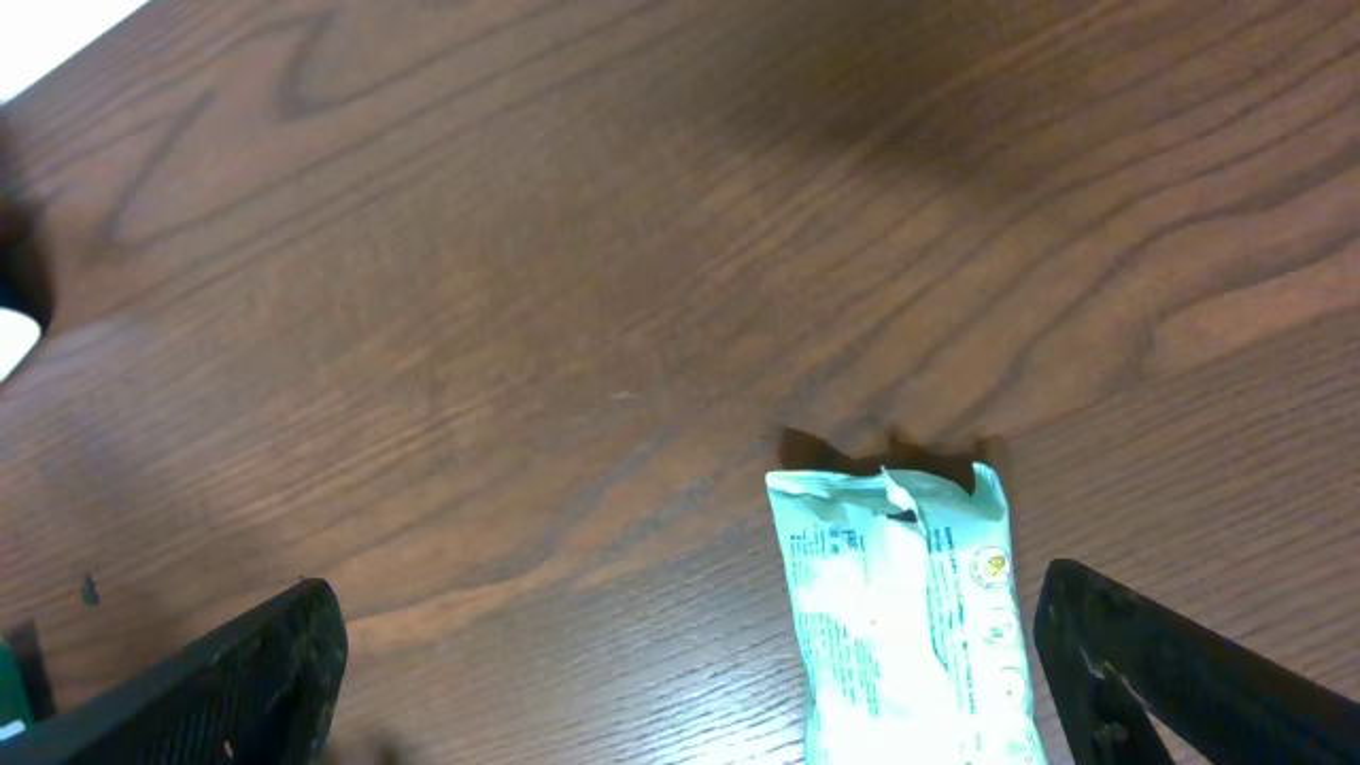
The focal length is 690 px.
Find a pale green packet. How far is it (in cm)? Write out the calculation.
Pixel: (895, 542)
Endpoints: (797, 633), (1016, 603)
Size in the image = √((1016 − 797)² + (633 − 603)²) = 221 px
Physical size ≈ 6.9 cm
Distance from the camera = focal length × physical size / size in the image = 690 × 6.9 / 221 = 21.5 cm
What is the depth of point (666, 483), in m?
0.267
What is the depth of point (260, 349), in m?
0.321
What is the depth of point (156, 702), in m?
0.064
